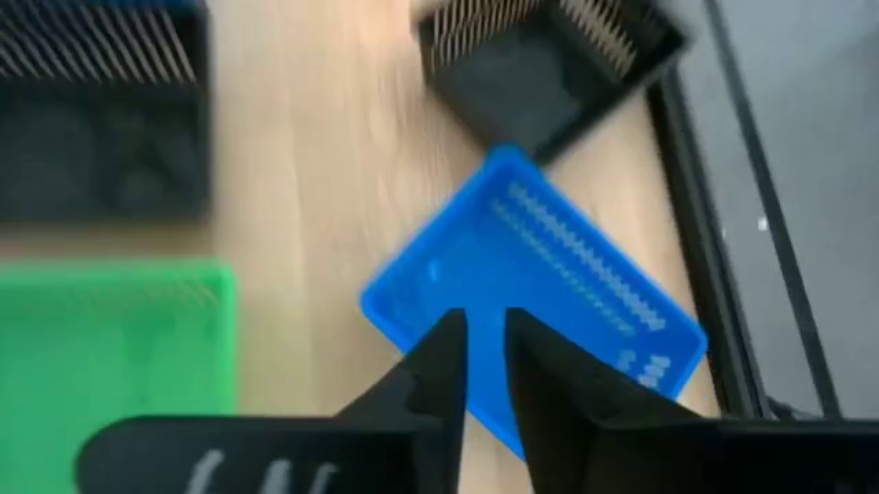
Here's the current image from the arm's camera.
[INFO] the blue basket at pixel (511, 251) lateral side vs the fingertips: right
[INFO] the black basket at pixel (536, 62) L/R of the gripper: right
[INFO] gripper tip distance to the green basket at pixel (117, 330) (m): 0.20
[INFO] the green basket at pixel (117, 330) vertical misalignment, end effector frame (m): 0.06 down
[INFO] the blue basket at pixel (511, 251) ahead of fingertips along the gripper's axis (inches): 6
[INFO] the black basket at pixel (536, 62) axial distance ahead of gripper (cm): 23
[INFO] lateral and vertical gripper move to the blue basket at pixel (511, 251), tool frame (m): 0.04 right, then 0.04 down
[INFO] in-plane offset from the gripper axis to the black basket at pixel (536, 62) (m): 0.06 right, then 0.07 up
